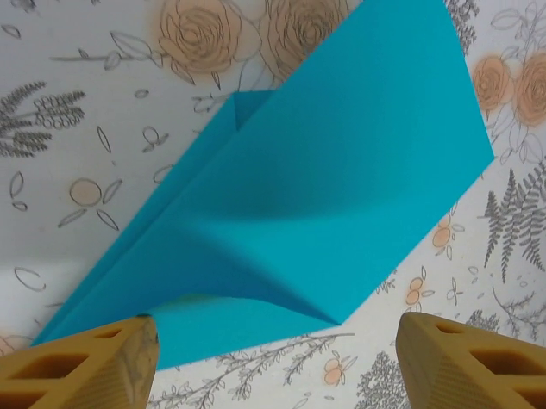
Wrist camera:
I need the actual distance from the spot at (77, 83) to the paper at (334, 188), not the on-screen one. I need it in cm.

9.6

I need the actual distance from the spot at (354, 188) to the spot at (404, 236), not the on-screen one. I need it in cm.

4.0

I need the actual distance from the spot at (505, 174) to the spot at (268, 367), not the on-screen one. I need it in cm.

17.0

I need the actual distance from the spot at (97, 166) to the spot at (266, 188), not the on-screen one. I need it in cm.

5.8

